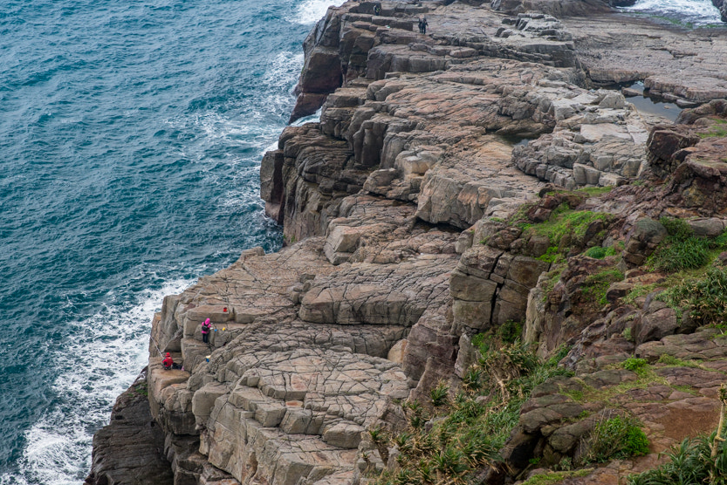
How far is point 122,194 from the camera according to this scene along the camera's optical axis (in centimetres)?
7596

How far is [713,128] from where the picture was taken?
1496 inches

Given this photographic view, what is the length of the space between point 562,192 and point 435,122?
22.5 m

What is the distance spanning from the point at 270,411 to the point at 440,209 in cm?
1944

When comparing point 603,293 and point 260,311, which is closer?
point 603,293

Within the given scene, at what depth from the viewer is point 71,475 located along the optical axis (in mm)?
47053

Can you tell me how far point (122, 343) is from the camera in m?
57.3

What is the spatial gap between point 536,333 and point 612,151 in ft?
68.2

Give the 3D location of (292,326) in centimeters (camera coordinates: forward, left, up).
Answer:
(4467, 397, -471)

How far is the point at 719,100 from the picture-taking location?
41225 millimetres

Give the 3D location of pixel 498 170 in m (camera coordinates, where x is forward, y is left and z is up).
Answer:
(52.25, -8.90, 4.75)

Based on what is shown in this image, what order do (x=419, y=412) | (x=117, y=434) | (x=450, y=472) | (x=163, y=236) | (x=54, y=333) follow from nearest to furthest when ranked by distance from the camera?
(x=450, y=472)
(x=419, y=412)
(x=117, y=434)
(x=54, y=333)
(x=163, y=236)

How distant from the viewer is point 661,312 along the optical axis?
25.9m

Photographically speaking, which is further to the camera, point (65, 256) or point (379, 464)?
point (65, 256)

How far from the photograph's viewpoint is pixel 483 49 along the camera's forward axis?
72.7 meters

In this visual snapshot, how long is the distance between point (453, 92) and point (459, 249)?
23.6 metres

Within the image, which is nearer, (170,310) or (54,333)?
(170,310)

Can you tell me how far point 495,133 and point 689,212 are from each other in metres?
27.5

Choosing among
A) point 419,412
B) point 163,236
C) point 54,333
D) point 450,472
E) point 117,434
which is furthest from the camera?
point 163,236

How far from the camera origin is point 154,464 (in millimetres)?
42393

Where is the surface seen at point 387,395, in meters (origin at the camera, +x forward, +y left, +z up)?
(37.27, -1.09, -7.13)

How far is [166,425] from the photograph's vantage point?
4195cm

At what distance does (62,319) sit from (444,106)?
33.4 metres
